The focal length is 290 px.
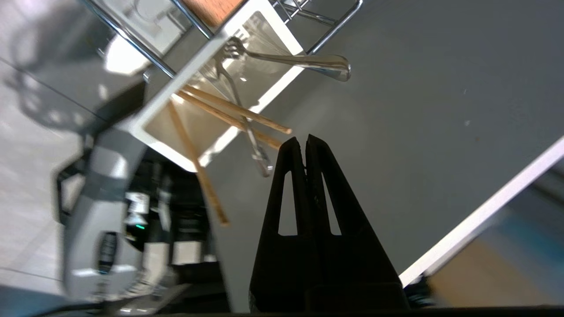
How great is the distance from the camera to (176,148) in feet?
0.875

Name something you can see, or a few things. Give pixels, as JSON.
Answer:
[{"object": "cup", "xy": [273, 94]}]

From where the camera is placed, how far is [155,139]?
0.815 feet
